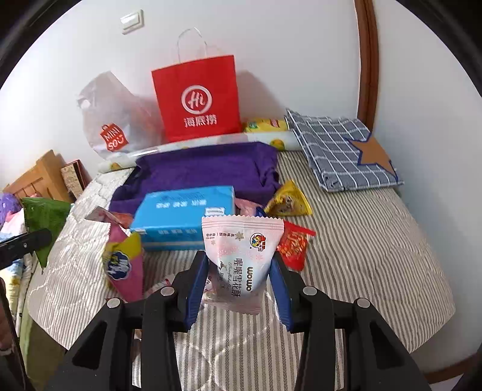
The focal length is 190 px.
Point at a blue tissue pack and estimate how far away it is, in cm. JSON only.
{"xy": [168, 217], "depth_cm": 24.6}
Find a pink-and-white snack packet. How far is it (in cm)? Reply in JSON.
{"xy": [240, 244], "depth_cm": 11.1}
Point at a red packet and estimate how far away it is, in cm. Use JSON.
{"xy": [293, 243], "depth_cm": 24.3}
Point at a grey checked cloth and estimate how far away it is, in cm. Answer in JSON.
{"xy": [323, 137], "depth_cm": 43.9}
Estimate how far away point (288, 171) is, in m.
0.413
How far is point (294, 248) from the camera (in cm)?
24.0
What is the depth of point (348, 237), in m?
0.263
